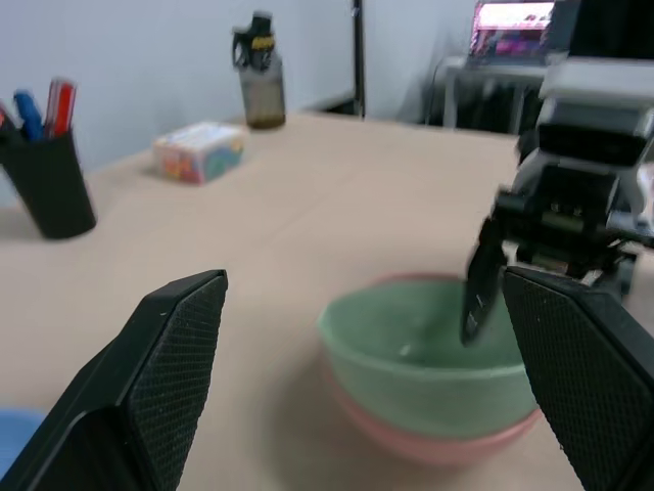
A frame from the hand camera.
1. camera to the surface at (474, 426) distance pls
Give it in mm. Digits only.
178
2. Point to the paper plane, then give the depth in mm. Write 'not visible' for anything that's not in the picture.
not visible
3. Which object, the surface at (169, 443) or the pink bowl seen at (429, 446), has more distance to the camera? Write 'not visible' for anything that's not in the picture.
pink bowl seen at (429, 446)
